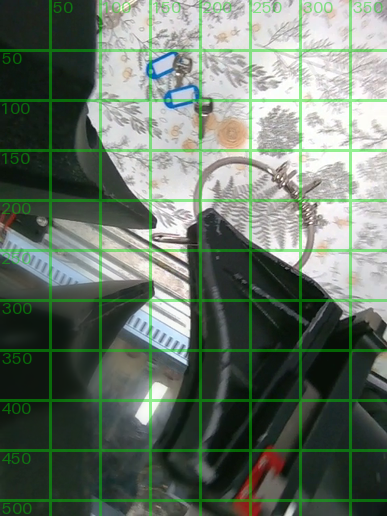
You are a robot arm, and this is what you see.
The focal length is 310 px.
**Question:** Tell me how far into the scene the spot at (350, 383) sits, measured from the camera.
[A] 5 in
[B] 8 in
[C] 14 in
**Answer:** [A] 5 in

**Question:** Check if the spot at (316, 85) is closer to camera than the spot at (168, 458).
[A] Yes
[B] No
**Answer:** [B] No

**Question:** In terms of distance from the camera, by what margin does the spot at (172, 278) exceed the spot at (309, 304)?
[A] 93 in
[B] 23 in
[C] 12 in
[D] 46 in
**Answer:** [C] 12 in

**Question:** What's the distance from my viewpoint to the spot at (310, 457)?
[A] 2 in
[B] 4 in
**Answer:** [B] 4 in

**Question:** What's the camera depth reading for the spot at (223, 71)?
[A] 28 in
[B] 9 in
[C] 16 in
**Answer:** [C] 16 in

